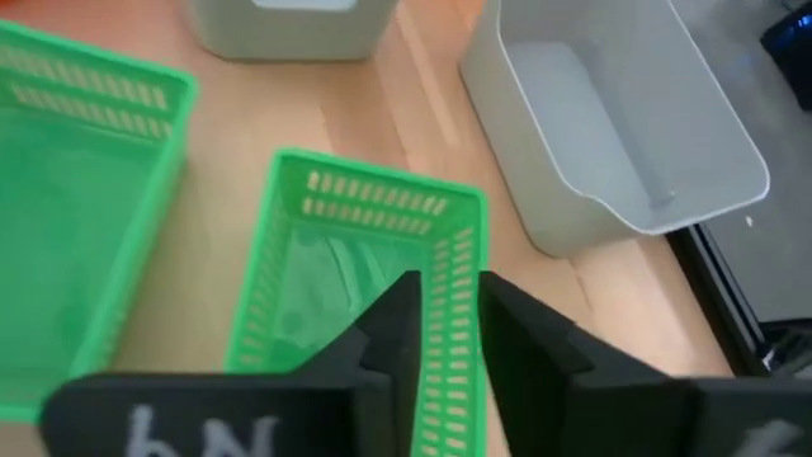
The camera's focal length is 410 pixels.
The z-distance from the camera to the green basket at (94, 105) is 204 millimetres.
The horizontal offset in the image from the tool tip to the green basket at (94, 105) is 168 millimetres left.
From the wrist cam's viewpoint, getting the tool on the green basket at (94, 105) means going up.
